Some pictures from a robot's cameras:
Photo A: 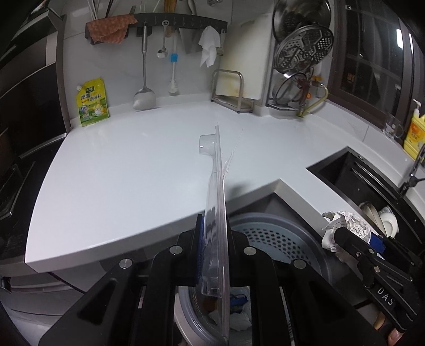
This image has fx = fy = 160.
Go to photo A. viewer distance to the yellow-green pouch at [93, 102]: 459 millimeters
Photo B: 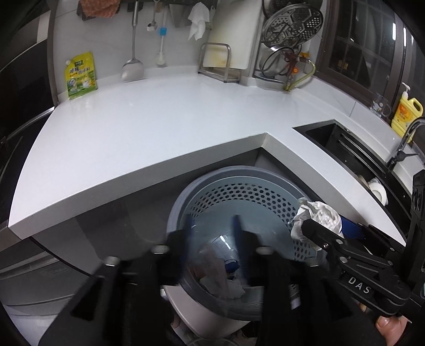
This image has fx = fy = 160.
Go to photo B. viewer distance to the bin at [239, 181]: 325 millimeters
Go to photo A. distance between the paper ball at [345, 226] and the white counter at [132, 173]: 331 millimeters
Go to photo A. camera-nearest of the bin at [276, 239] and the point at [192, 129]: The bin at [276, 239]
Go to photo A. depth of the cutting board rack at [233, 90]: 593 millimeters
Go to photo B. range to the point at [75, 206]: 151 millimeters
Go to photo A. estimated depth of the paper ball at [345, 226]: 125 millimeters
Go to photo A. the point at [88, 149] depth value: 337 millimeters
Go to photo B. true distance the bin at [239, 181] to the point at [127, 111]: 284 millimeters
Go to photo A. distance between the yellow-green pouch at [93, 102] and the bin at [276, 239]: 760 millimeters
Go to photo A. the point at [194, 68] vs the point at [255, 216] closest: The point at [255, 216]
